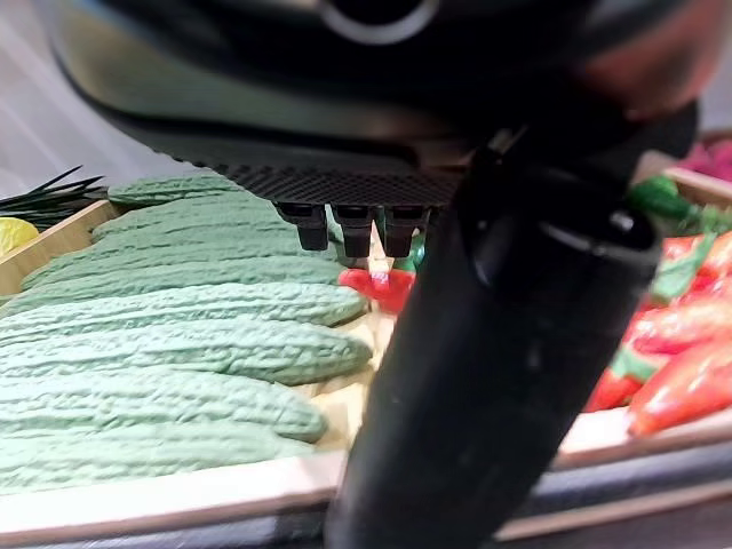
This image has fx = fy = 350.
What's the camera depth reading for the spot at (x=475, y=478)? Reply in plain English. Somewhere near 0.063 metres.
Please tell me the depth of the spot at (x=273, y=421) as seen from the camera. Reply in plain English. Somewhere near 0.158 metres.
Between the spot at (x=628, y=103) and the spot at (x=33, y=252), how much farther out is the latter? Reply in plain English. 0.324 metres, approximately.
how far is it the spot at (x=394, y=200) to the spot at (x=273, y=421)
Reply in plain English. I get 0.123 metres.
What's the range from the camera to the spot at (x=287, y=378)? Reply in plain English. 0.199 metres, roughly.
